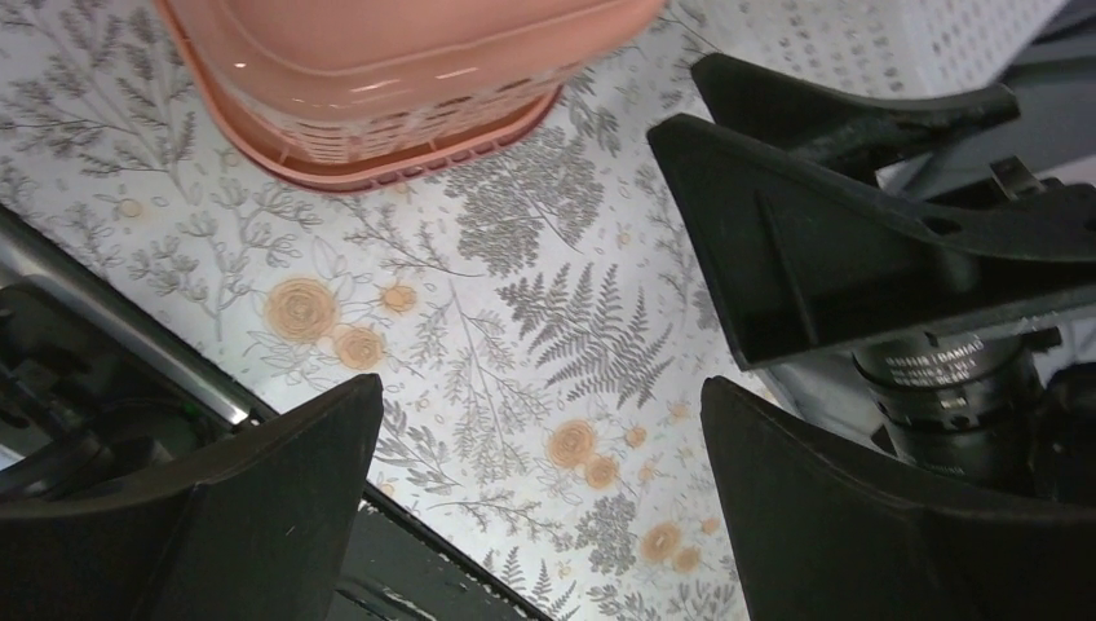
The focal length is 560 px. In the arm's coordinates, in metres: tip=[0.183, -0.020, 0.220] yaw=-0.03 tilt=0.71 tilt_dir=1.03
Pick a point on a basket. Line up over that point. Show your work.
Basket: at (363, 93)
Going straight down, the gripper lands at: (411, 259)
Offset right in the image ≈ -0.036 m
Offset up in the image ≈ 0.077 m
Image right, in the arm's axes = (cos(yaw), sin(yaw)) = (cos(-0.03), sin(-0.03)) = (1.000, -0.030)
Image up, in the arm's axes = (-sin(yaw), cos(yaw)) = (0.030, 1.000)
Move = offset right * image right + offset up * image up = -0.036 * (1.000, -0.030) + 0.077 * (0.030, 1.000) = (-0.034, 0.078) m
Goal = tip + move = (0.183, -0.020) + (-0.034, 0.078) = (0.149, 0.058) m
Distance to move = sqrt((-0.034)^2 + 0.078^2) = 0.085 m
Lined up already (within 0.02 m)? 0.085 >= 0.02, so no
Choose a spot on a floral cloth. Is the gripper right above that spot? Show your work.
Floral cloth: at (493, 283)
Going straight down, the gripper lands at: (411, 259)
Offset right in the image ≈ 0.052 m
Offset up in the image ≈ -0.019 m
Image right, in the arm's axes = (cos(yaw), sin(yaw)) = (cos(-0.03), sin(-0.03)) = (1.000, -0.030)
Image up, in the arm's axes = (-sin(yaw), cos(yaw)) = (0.030, 1.000)
Move = offset right * image right + offset up * image up = 0.052 * (1.000, -0.030) + (-0.019) * (0.030, 1.000) = (0.051, -0.021) m
Goal = tip + move = (0.183, -0.020) + (0.051, -0.021) = (0.234, -0.041) m
Distance to move = sqrt(0.051^2 + (-0.021)^2) = 0.055 m
Lined up (within 0.02 m)? 0.055 >= 0.02, so no
